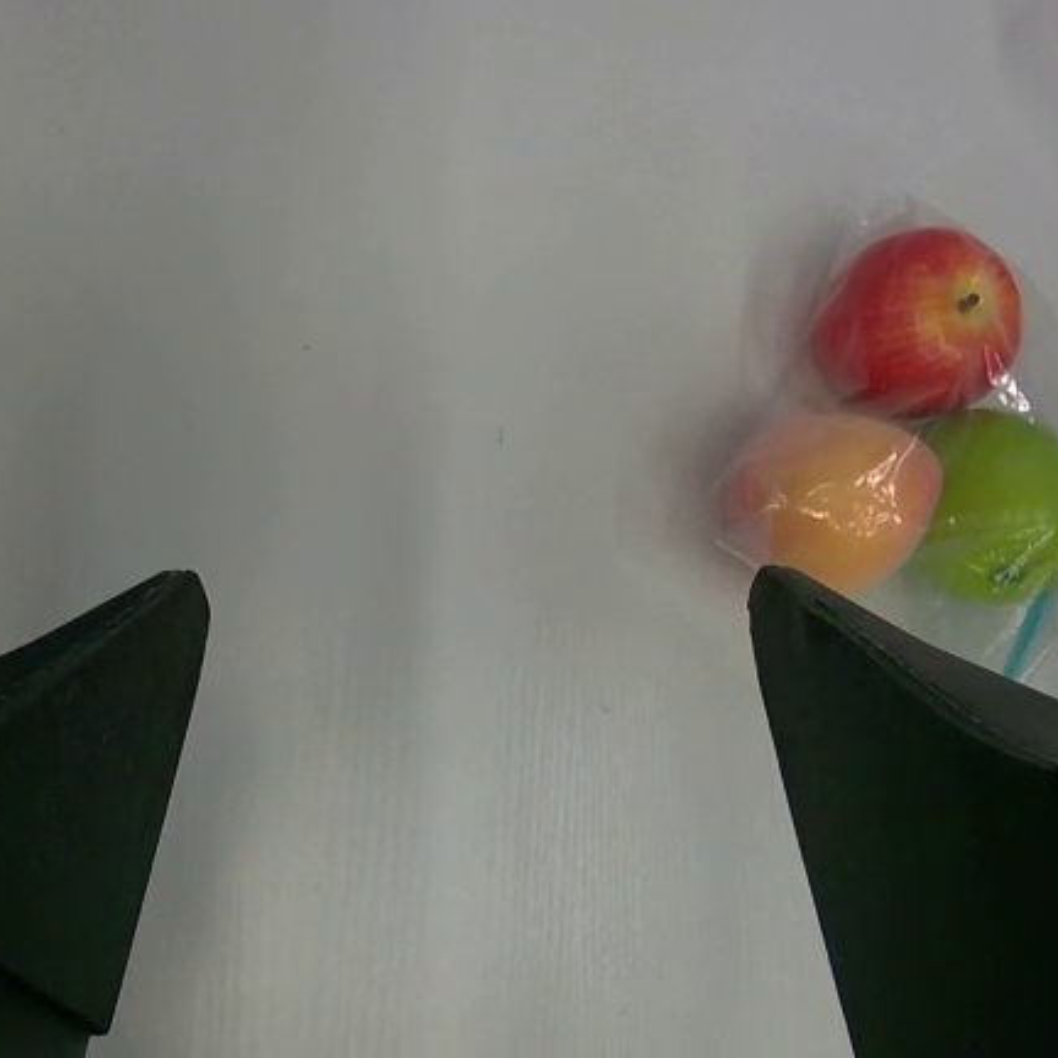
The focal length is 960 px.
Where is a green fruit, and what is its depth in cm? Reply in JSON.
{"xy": [1012, 517], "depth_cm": 37.2}
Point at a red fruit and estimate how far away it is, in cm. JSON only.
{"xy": [914, 334], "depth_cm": 38.6}
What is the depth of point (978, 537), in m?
0.375
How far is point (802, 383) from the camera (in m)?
0.437
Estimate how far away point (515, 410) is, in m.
0.394
